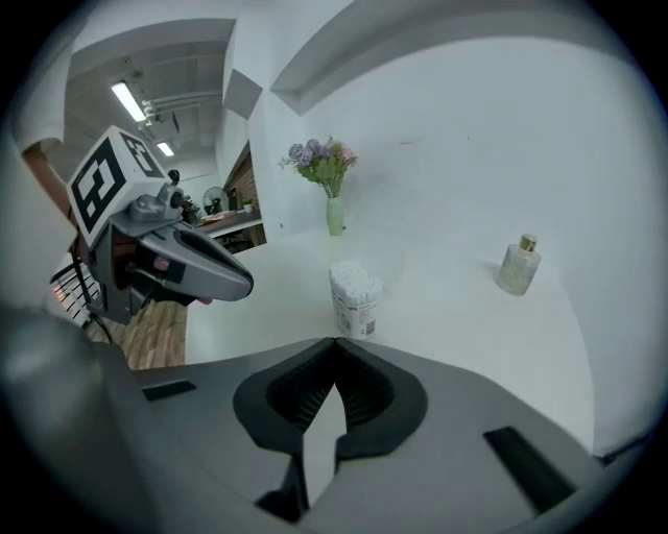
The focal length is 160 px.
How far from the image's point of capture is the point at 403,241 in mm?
440

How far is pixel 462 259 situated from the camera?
12.53 inches

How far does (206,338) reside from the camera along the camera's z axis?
19.0 cm

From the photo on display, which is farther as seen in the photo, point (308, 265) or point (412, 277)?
point (308, 265)

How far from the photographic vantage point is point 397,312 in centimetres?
21.5

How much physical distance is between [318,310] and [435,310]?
0.578 ft

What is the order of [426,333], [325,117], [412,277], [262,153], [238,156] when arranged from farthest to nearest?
[238,156] → [262,153] → [325,117] → [412,277] → [426,333]

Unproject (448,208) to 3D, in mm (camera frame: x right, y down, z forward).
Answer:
(305, -150, 356)

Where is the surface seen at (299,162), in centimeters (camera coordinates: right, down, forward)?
(-9.0, -26.1, 35.9)

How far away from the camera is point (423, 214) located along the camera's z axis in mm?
418

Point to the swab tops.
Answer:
(355, 278)

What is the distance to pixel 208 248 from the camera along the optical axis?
144mm

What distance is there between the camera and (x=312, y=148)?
35.7 centimetres

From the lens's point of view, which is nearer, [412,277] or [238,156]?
[412,277]

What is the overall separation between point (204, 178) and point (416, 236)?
20.904 feet

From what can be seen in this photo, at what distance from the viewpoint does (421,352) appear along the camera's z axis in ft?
0.503

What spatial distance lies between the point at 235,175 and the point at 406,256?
11.526 ft

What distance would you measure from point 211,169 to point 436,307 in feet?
21.303
